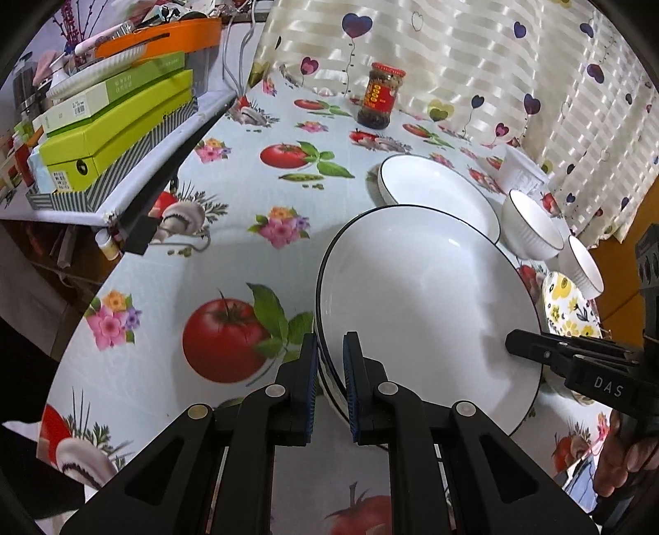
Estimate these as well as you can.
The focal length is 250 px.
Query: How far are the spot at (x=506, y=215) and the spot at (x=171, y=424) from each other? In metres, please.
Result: Close to 0.39 m.
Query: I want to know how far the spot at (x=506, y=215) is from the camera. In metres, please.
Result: Close to 0.28 m.
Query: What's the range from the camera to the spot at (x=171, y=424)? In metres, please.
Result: Roughly 0.06 m.
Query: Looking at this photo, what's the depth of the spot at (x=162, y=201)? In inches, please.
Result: Roughly 9 in from the viewpoint.
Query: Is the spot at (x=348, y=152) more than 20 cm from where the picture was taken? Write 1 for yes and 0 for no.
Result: 1
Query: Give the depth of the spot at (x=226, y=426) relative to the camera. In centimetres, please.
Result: Depth: 6 cm.
